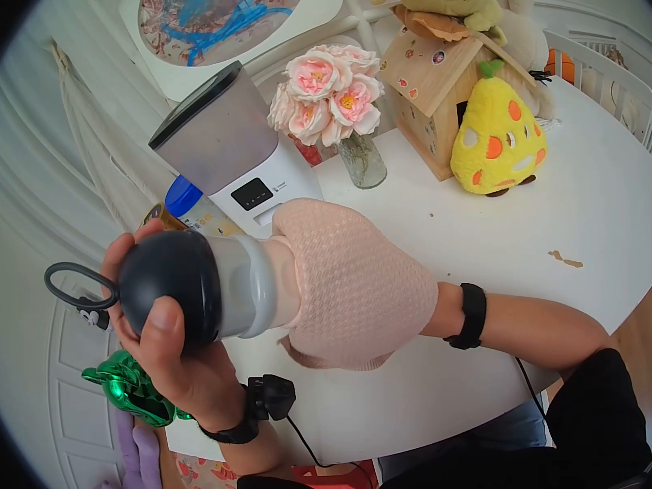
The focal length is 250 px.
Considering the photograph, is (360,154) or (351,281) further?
(360,154)

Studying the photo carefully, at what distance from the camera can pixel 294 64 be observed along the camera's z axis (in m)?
0.274

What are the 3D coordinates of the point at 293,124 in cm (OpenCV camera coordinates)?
(-5.1, -17.6, 34.0)

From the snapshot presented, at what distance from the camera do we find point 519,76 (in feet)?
0.819

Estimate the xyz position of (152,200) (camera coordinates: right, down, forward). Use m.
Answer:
(-0.620, -0.149, 0.727)

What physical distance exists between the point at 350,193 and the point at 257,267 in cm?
36.9

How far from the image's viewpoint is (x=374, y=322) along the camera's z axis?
0.629 feet

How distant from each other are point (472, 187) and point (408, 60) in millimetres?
247

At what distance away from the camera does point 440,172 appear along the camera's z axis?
41.3 centimetres

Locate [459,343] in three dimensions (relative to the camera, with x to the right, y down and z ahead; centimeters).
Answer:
(13.2, 10.1, 21.3)

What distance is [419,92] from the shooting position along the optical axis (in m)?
0.310

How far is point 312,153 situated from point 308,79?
39.8 cm

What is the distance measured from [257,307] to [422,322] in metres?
0.143

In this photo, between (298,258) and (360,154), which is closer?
(298,258)

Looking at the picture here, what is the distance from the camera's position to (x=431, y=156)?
42.5 centimetres

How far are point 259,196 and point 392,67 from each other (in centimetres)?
34.8

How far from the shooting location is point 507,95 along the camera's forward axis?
237 mm

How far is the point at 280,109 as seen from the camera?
0.317 metres

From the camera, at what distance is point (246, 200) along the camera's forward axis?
0.421 m

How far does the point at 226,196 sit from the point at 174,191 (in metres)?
0.162
